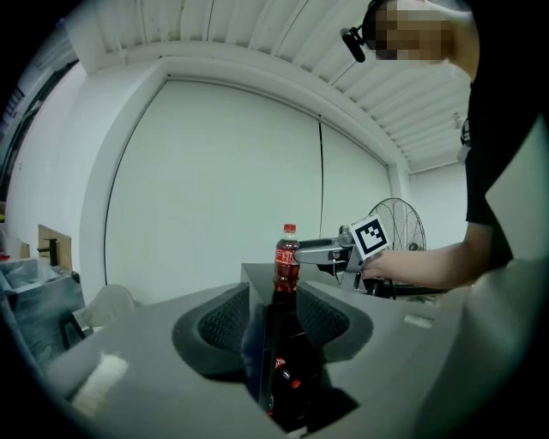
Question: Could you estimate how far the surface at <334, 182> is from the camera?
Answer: 1265 millimeters

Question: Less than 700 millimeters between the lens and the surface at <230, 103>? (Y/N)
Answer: N

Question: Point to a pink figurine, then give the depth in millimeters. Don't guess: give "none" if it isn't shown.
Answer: none

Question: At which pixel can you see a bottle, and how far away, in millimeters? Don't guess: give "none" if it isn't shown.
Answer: <286, 261>, 272 millimeters

